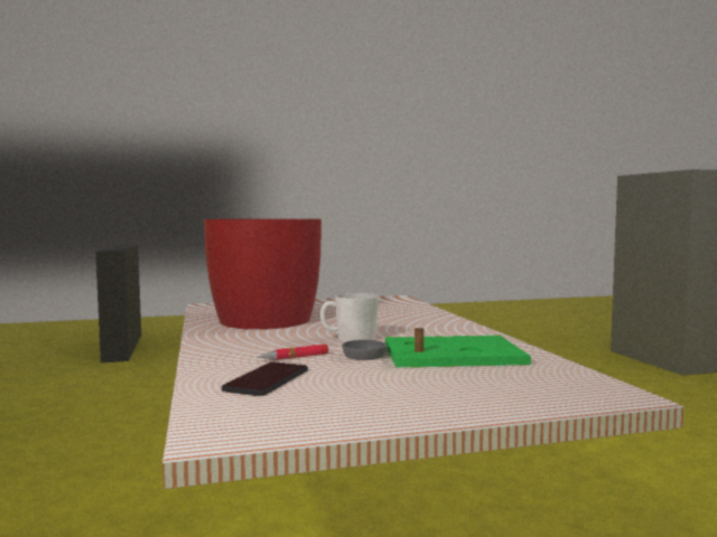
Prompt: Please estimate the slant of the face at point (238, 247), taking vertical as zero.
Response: 2 deg

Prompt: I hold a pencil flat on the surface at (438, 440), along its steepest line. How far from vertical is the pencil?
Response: 0 deg

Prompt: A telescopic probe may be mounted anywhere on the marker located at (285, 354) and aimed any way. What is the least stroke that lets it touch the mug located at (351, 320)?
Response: 86 mm

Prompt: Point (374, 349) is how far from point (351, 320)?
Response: 135 mm

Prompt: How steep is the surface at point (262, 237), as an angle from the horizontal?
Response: 89 deg

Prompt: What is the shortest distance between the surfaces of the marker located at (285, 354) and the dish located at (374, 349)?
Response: 24 mm

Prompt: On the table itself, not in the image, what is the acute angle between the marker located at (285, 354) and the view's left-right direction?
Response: 27 deg

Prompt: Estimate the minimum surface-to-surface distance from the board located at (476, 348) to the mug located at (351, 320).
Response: 36 mm

